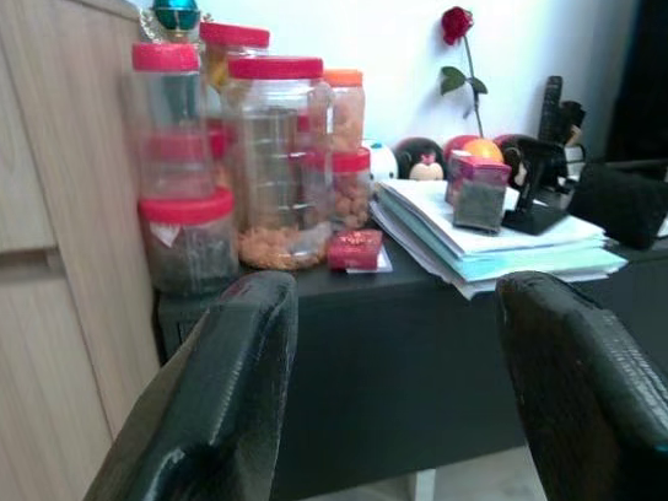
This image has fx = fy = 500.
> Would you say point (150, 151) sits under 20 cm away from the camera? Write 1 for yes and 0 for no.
0
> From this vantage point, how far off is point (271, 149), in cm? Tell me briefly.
Point (271, 149) lies at roughly 62.8 cm from the camera.
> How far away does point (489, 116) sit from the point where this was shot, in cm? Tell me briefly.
The depth of point (489, 116) is 102.6 cm.
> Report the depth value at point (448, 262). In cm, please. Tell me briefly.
Point (448, 262) lies at roughly 61.8 cm from the camera.
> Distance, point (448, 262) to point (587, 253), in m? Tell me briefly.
A string stretched from point (448, 262) to point (587, 253) would measure 0.195 m.
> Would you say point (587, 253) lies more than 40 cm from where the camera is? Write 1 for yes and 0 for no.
1
